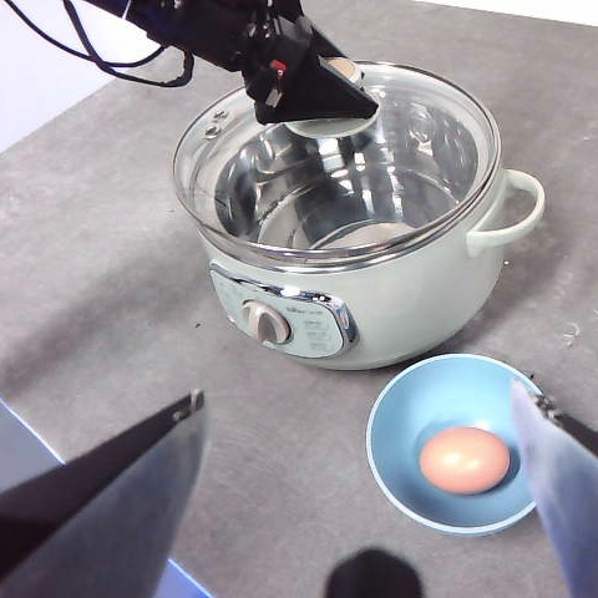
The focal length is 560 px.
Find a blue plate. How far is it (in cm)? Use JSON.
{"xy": [386, 462], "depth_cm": 36.9}
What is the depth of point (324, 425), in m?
0.434
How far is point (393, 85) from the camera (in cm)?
45.7
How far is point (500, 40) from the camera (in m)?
0.748
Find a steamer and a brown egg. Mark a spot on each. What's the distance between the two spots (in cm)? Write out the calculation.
Steamer: at (405, 300), depth ≈ 37.8 cm
Brown egg: at (464, 457), depth ≈ 36.4 cm
Offset across the image ≈ 10.8 cm
Depth offset = 37.8 − 36.4 = 1.4 cm
Straight-line distance = √(offset across the image² + depth offset²) = √(10.8² + 1.4²) = 10.9 cm
